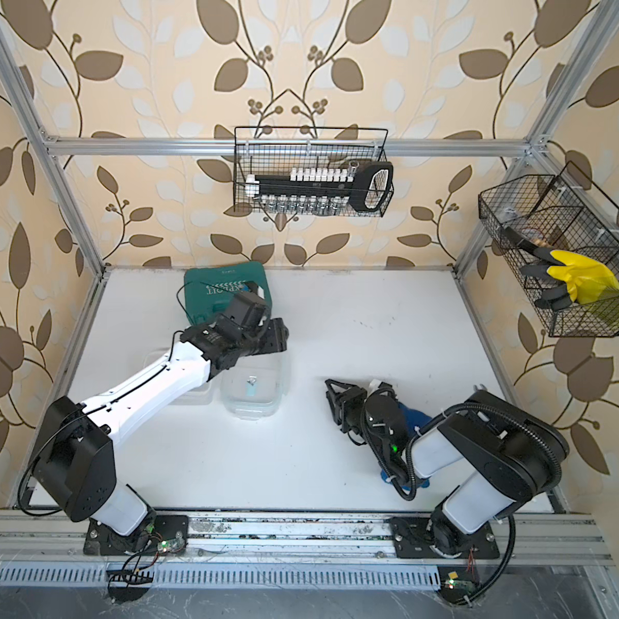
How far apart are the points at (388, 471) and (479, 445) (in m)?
0.263
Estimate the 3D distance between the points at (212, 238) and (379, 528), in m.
0.866
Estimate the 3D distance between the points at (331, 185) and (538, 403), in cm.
74.1
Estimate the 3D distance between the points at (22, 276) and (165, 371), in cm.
59.9
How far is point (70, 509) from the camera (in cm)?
43.3
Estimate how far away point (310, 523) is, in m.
0.774
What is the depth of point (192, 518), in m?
0.784
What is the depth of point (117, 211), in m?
1.104
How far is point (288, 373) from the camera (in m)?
0.947
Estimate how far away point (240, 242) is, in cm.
119.3
